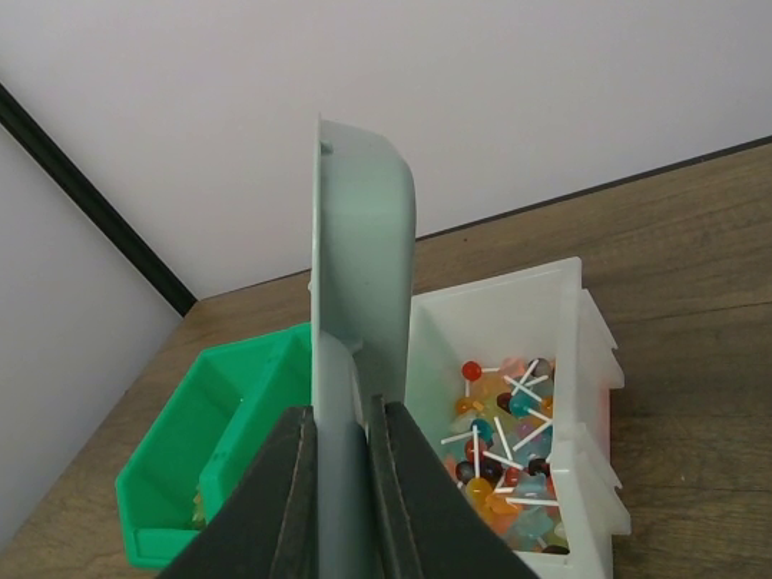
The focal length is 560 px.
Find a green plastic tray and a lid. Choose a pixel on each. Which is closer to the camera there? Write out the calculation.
Green plastic tray: at (158, 492), depth ≈ 45.9 cm
Lid: at (361, 178), depth ≈ 12.4 cm
Depths: 12.4 < 45.9
Closer: lid
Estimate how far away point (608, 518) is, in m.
0.264
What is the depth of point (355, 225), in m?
0.120
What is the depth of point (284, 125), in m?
0.653
